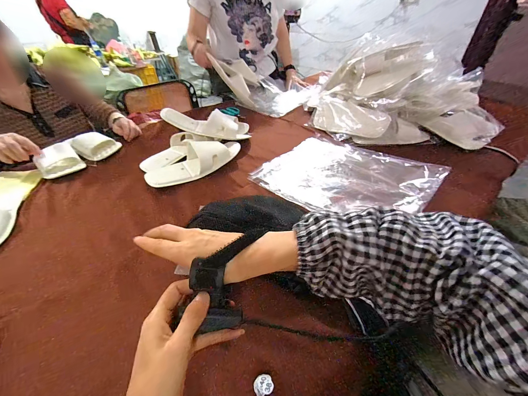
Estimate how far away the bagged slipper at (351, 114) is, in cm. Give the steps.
Opposite edges: (314, 110), (386, 130)
Real span across the line of sight ≈ 25.6 cm
Span in the image = √((386 − 314)² + (130 − 110)²) = 75 px
Focal length ≈ 230 px
Distance = focal length × real span ÷ span in the image = 230 × 25.6 ÷ 75 = 78.5 cm
